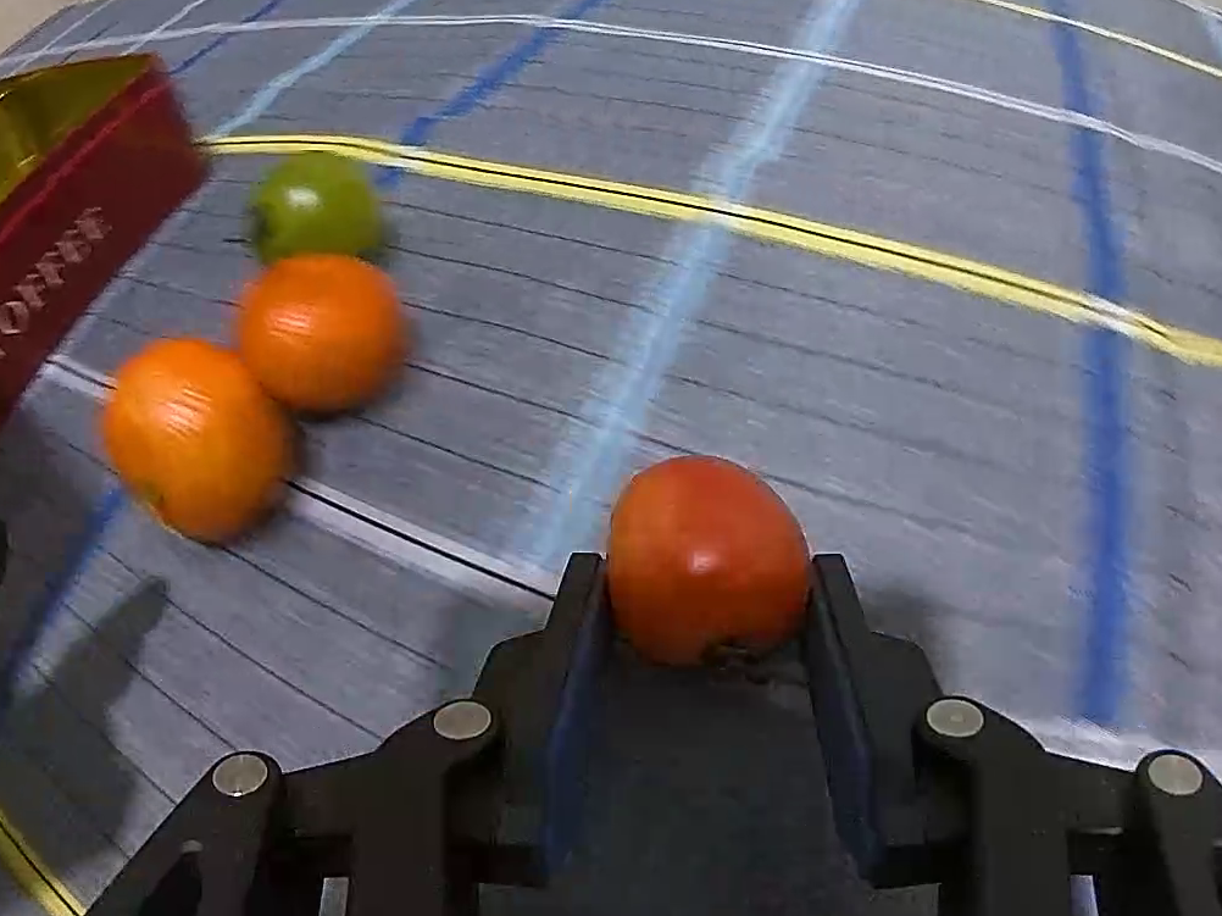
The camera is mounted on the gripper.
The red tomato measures 2.9cm across.
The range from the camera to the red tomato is 10.1cm.
